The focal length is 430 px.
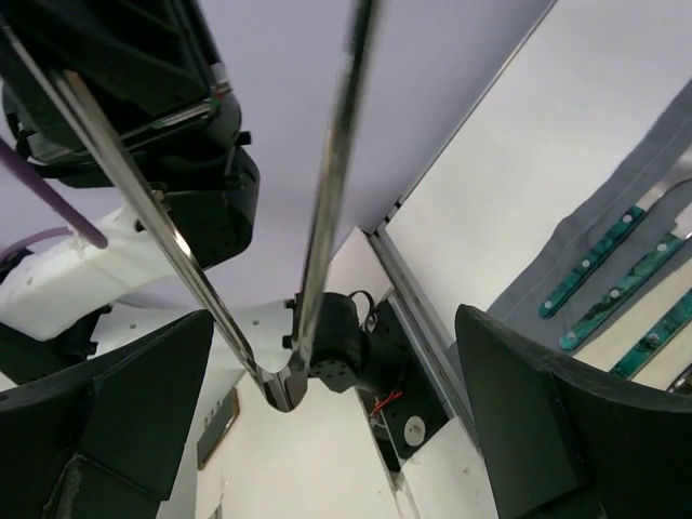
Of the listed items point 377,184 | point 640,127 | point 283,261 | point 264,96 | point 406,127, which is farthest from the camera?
point 283,261

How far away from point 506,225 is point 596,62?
19.1 cm

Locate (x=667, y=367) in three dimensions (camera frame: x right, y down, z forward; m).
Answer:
(0.211, 0.069, 0.279)

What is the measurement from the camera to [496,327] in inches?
4.76

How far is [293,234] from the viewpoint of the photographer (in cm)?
70.3

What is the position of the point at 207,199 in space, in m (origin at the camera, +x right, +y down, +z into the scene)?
(-0.089, -0.040, 0.270)

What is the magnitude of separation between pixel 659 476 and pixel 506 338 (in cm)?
5.6

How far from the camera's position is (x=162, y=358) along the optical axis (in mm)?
110

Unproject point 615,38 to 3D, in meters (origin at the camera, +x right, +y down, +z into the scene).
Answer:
(0.271, -0.227, 0.428)

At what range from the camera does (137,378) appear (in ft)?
0.32

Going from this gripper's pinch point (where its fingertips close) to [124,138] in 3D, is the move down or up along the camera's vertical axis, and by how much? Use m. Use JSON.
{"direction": "up", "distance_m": 0.067}

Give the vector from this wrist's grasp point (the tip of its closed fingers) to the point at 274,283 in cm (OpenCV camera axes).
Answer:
(-12.5, 1.8, 60.1)

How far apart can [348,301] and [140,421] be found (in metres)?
0.36

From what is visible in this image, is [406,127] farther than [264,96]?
Yes

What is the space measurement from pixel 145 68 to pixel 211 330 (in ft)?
0.29

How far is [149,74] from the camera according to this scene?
134 mm

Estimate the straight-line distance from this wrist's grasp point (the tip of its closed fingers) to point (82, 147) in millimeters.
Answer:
110

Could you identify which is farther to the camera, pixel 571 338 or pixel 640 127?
pixel 640 127

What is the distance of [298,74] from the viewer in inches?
22.48

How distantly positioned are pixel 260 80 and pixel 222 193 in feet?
1.17

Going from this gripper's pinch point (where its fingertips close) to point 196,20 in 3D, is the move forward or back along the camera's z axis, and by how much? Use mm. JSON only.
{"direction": "forward", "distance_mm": 25}

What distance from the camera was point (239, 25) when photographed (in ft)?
1.73

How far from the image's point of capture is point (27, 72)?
111mm

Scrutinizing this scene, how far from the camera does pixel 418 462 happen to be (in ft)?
1.38

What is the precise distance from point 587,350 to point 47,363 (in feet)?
1.49

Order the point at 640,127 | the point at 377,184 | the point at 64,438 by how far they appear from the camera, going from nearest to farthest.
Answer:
the point at 64,438, the point at 640,127, the point at 377,184

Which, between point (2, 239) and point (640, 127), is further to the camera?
point (2, 239)
